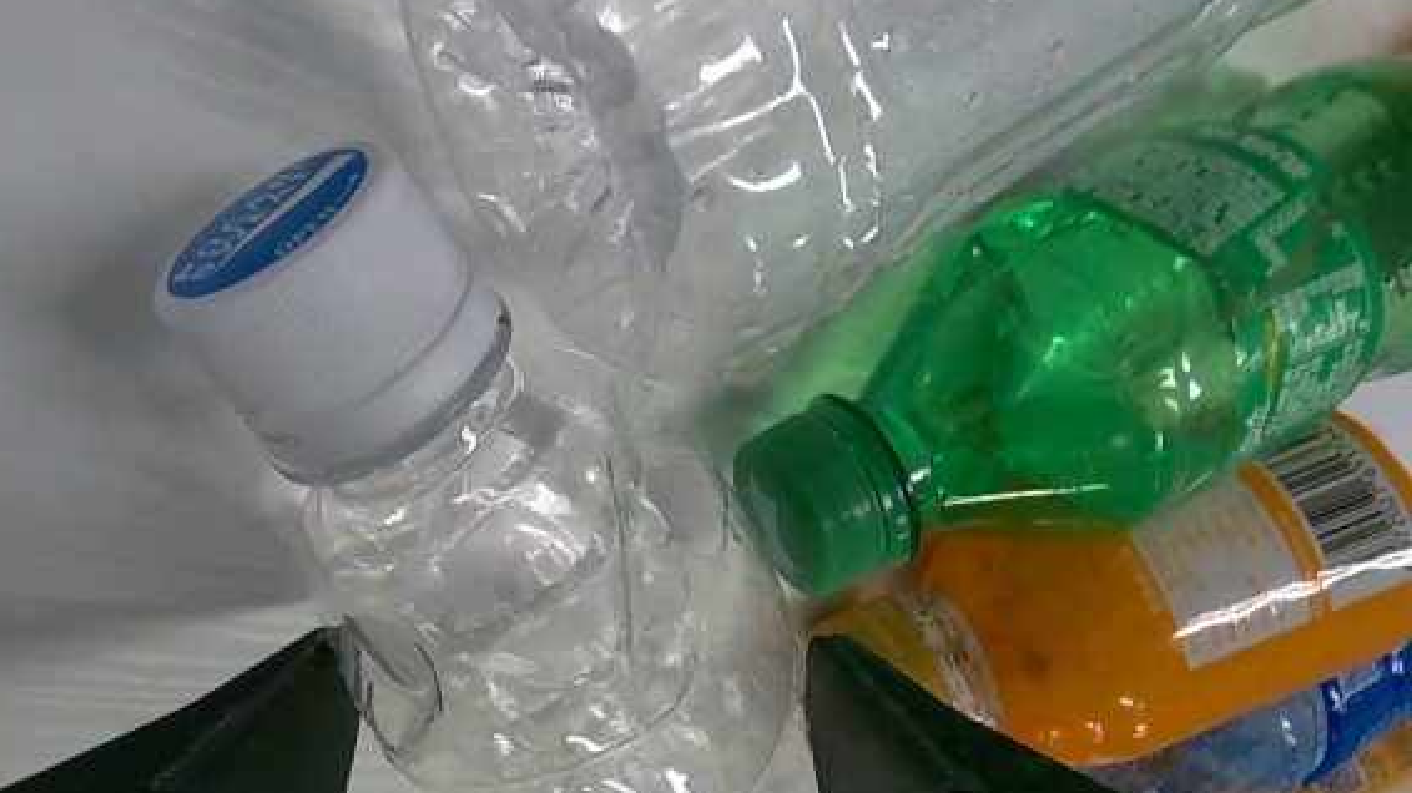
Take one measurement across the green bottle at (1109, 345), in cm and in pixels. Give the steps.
Physical size ≈ 5.8 cm
Opposite edges: (1031, 196), (1188, 494)
Size in pixels = sqrt((1188 - 1031)^2 + (494 - 196)^2) = 337 px
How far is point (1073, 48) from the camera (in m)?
0.112
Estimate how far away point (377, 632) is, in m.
0.129
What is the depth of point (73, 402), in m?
0.127
